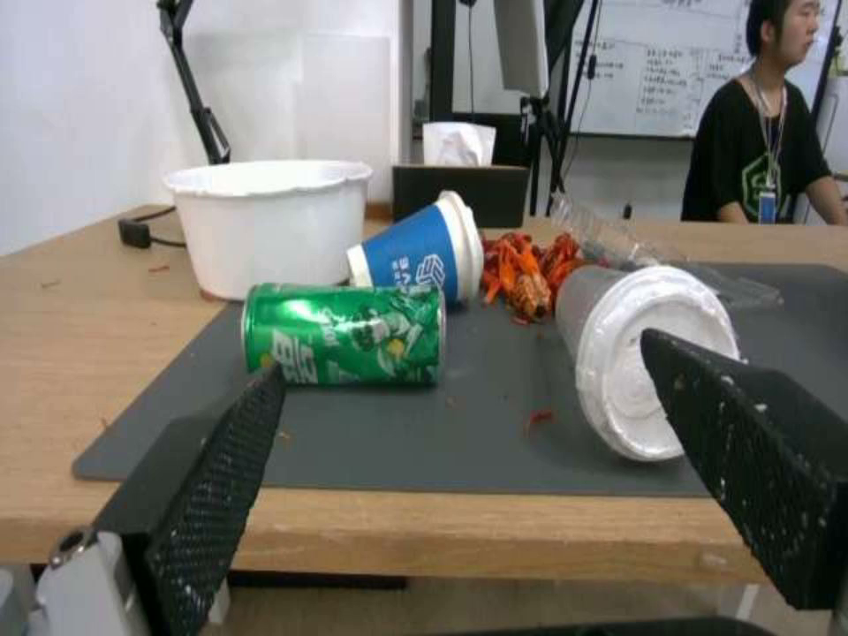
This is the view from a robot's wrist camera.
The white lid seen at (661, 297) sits 22.8 centimetres from the camera.
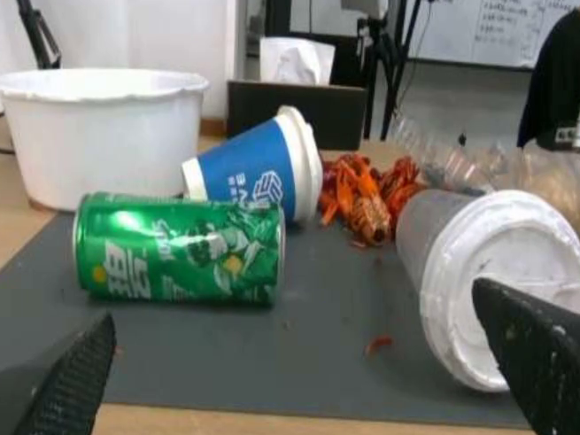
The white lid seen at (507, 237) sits 22.2 centimetres from the camera.
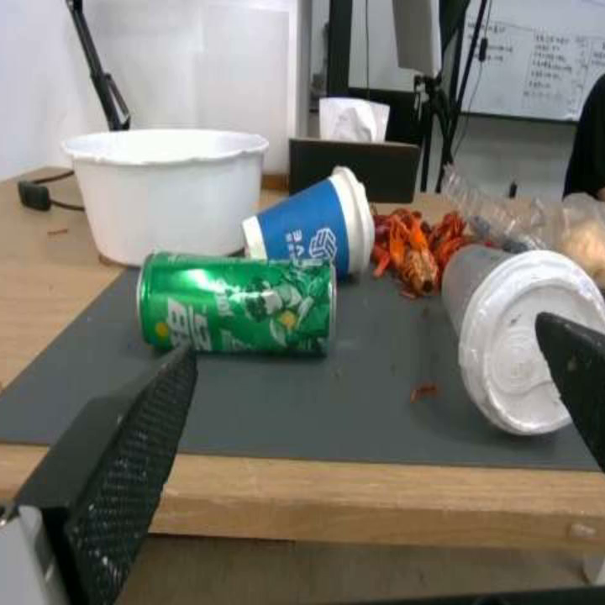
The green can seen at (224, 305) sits 29.0 centimetres from the camera.
